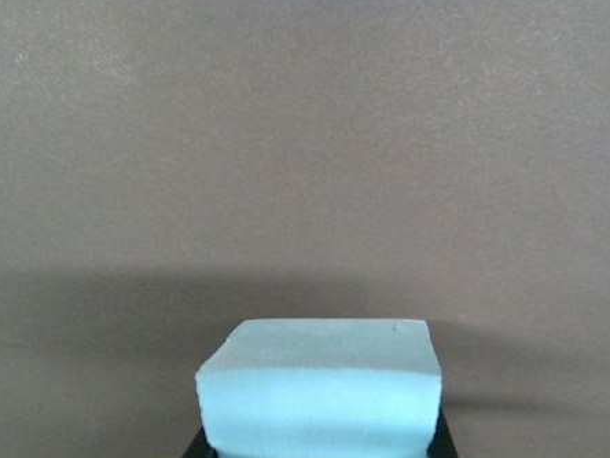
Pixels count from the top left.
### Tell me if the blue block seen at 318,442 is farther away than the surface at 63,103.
no

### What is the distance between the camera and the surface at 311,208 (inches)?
Close to 7.7 inches.

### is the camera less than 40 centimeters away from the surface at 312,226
yes

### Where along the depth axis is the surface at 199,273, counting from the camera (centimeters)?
Around 20.2 centimeters.

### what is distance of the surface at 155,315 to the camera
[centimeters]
Maybe 20.5 centimeters.

